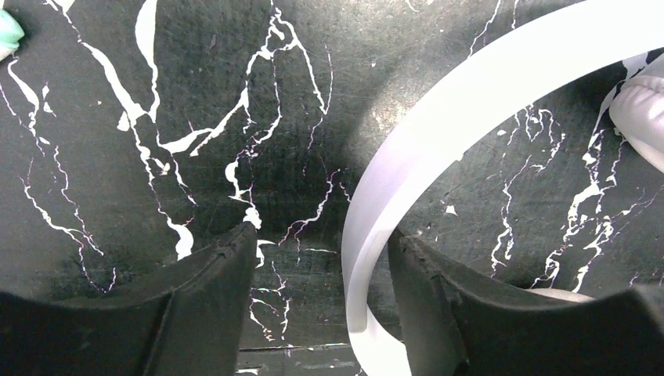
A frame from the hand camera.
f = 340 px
1. Align with the white headband: left or right?
right
2. Guess how far the white headband is from the lens. Give it in inches.
3 inches
